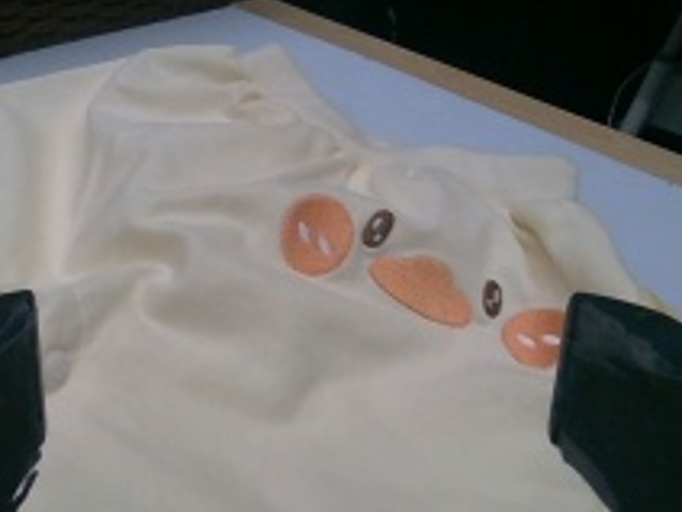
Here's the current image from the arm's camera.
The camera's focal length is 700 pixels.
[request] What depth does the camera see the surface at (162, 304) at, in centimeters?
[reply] around 22 cm
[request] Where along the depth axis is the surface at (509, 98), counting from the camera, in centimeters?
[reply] around 53 cm
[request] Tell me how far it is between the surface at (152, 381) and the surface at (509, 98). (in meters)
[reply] around 0.40 m
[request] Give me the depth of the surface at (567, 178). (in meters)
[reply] around 0.30 m
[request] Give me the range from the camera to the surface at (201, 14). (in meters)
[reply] around 0.50 m
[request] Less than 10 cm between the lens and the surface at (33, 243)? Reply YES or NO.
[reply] NO
